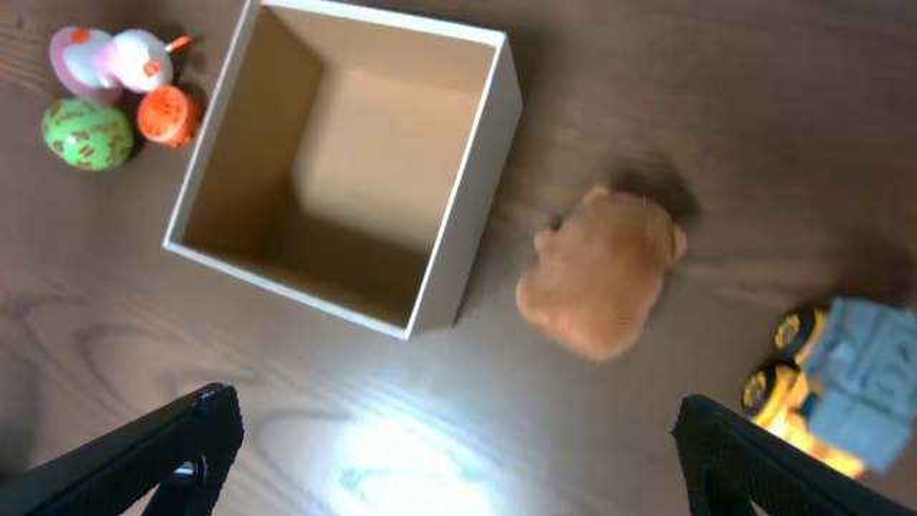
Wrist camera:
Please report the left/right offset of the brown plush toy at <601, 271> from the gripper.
80mm right

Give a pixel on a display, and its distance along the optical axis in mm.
The camera can't see the display from here.

